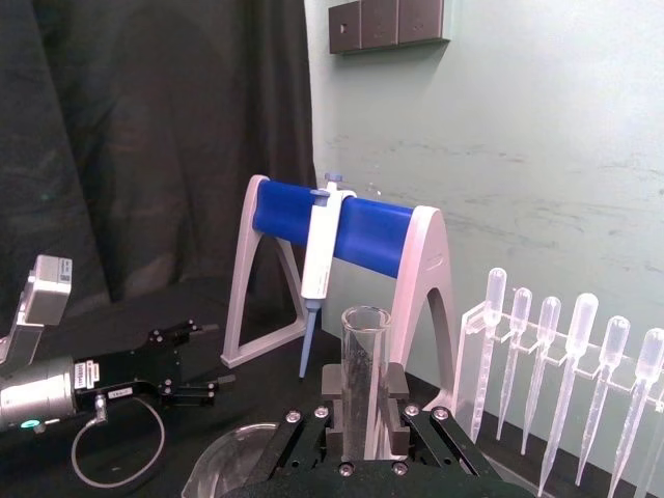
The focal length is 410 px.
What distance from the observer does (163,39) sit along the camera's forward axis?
0.732m

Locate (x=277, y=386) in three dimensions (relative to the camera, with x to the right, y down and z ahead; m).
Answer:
(-0.076, 0.193, 0.576)

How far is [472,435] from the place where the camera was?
41.3 cm

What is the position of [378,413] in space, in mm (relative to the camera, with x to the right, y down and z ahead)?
(16, 57, 142)

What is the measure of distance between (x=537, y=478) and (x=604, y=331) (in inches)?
13.78

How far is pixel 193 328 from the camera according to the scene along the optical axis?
0.482 m

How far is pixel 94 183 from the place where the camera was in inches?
28.27

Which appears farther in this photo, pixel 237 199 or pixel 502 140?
pixel 237 199

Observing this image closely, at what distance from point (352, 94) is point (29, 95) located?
57.5 cm

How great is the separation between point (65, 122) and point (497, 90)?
710mm

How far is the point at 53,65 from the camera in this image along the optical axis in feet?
2.055

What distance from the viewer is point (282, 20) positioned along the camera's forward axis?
2.803ft

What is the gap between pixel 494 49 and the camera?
2.147ft

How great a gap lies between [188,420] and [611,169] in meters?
0.679

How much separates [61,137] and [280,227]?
41.9 centimetres

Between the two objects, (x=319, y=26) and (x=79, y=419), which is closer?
(x=79, y=419)

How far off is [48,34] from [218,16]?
0.977 feet

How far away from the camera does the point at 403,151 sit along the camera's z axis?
83.0 cm

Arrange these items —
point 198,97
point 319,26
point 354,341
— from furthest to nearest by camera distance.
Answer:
point 319,26, point 198,97, point 354,341

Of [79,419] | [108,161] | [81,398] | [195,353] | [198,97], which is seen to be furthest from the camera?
[198,97]

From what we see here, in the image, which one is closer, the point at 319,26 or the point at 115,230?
the point at 115,230

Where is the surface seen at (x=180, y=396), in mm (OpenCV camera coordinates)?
(-156, 151, 417)

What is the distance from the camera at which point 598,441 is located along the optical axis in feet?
2.300
